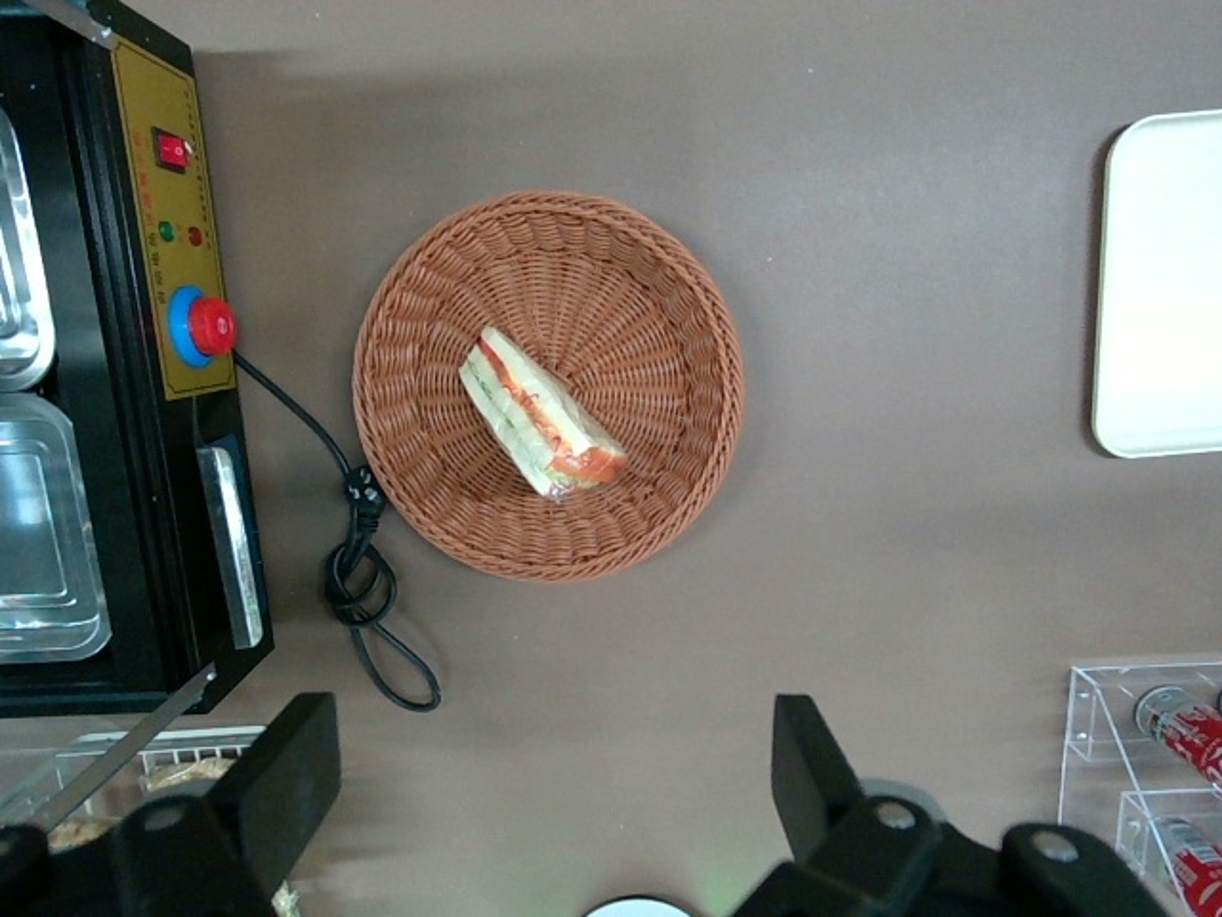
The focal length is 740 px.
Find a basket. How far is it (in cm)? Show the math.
Location: (613, 306)
Endpoints: (547, 191), (547, 579)
Span in the image = 579 - 191 = 388 px
Physical span ≈ 29.0 cm
Distance from the camera = focal length · physical span / span in the image = 740 · 29.0 / 388 = 55.3 cm
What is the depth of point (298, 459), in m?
0.62
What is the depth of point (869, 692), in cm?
66.5
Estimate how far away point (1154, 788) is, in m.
0.68
